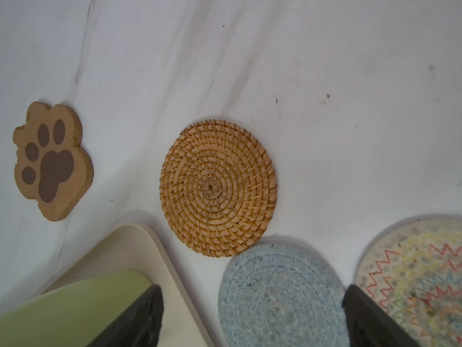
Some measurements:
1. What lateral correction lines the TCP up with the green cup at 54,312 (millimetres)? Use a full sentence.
The TCP must translate sideways to align with the green cup at 54,312, by 119 mm to the left.
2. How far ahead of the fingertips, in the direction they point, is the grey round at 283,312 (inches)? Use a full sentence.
Moving straight along its axis, the tool tip reaches the level of the grey round at 283,312 after 1.6 in.
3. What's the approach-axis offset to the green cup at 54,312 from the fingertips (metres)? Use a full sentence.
For the fingertips to be even with the green cup at 54,312, the arm must advance 0.020 m.
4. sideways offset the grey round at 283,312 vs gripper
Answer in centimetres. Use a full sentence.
To line the gripper up with the grey round at 283,312, it needs to move 2.7 cm to the right.
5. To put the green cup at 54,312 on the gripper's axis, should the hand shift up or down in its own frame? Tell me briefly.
Shift down.
